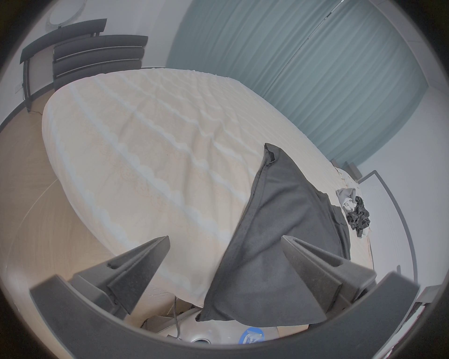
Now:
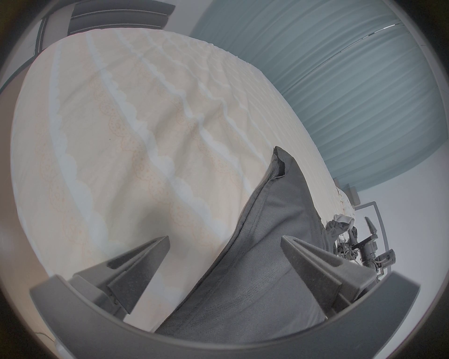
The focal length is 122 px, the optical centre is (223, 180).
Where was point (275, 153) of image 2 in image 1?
[265, 148]
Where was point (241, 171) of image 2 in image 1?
[245, 163]
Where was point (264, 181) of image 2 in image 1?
[261, 166]
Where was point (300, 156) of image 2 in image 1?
[288, 146]
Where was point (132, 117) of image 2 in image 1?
[174, 141]
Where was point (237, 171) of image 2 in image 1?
[243, 163]
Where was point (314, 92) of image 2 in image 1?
[291, 86]
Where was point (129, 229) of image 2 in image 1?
[194, 198]
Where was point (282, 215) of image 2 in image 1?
[280, 187]
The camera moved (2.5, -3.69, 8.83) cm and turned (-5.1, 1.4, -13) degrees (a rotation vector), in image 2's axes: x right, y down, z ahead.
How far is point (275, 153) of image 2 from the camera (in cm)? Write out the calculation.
In image 1: (265, 148)
Lens distortion: small
Corrected for the turn = (265, 148) rotated by (5.1, -1.4, 13) degrees = (270, 147)
Parallax in y = 147 - 153 = -6 px, too small to triangulate
Estimated depth ≈ 26.2 cm
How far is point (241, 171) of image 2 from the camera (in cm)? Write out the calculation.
In image 1: (245, 163)
Lens distortion: small
Corrected for the turn = (245, 163) rotated by (5.1, -1.4, 13) degrees = (247, 157)
Parallax in y = 157 - 171 = -14 px
Pixels from centre = 157 - 180 = -23 px
Depth = (focal length × move down - pixels from centre × move ahead) / parallax = (122 × (-3.69) - (-23) × 8.83) / (-14) = (-450.18 - (-203.09)) / (-14) = -247.09 / (-14) = 17.6 cm
